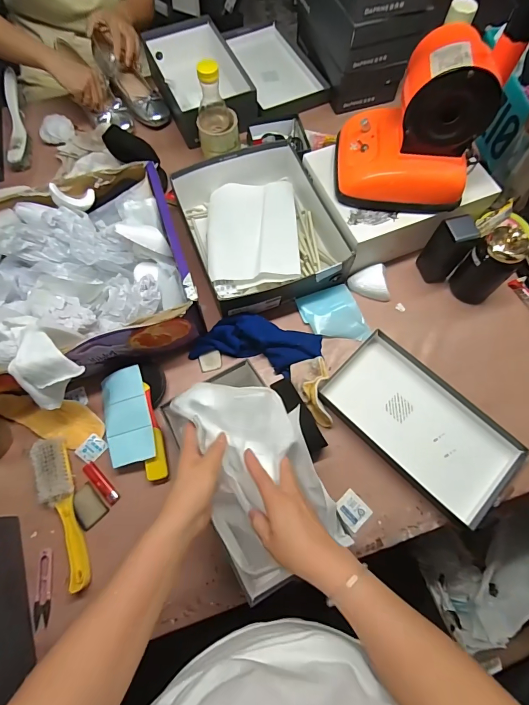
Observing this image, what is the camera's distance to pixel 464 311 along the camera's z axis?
703mm

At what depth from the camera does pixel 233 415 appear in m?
0.515

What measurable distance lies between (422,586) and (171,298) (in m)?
0.780

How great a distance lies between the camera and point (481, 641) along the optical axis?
84.4 cm

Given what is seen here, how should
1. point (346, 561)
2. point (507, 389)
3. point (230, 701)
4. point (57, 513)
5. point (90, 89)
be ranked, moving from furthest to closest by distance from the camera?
point (90, 89), point (507, 389), point (57, 513), point (346, 561), point (230, 701)

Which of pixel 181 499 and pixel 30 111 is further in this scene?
pixel 30 111

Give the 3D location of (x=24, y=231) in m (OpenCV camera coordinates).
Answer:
(-0.390, -0.198, 0.597)

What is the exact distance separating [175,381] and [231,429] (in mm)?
204

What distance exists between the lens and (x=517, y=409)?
25.53 inches

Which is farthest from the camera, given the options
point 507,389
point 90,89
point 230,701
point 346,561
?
point 90,89

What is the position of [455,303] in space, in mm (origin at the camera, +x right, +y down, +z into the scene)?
(371, -95, 712)

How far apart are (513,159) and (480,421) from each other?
1.607 feet

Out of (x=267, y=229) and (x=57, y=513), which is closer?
(x=57, y=513)

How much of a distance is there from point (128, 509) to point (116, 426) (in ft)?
0.436

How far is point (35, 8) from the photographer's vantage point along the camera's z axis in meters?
0.891

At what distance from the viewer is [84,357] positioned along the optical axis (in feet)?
1.883

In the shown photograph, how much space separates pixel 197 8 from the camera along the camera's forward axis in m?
2.037

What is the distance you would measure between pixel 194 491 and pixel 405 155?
59.5 centimetres

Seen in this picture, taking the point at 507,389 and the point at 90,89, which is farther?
the point at 90,89

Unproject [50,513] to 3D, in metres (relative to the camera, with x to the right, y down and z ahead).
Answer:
(-0.340, 0.257, 0.584)

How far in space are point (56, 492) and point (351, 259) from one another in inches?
24.15

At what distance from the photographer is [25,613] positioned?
521mm

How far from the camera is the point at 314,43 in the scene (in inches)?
35.41
